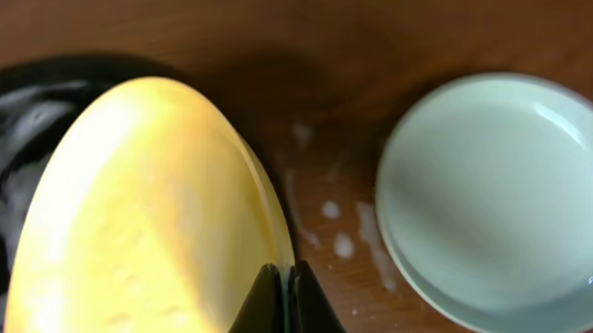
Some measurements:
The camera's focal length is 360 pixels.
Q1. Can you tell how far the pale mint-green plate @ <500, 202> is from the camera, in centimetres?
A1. About 28.6 centimetres.

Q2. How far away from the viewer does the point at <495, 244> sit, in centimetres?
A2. About 28.0 centimetres.

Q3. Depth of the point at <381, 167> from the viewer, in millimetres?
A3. About 282 millimetres.

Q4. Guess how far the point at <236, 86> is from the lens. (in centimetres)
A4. About 30.0 centimetres.

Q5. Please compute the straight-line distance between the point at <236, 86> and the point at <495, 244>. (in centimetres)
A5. About 23.8 centimetres.

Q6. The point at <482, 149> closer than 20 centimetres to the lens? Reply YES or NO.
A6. NO.

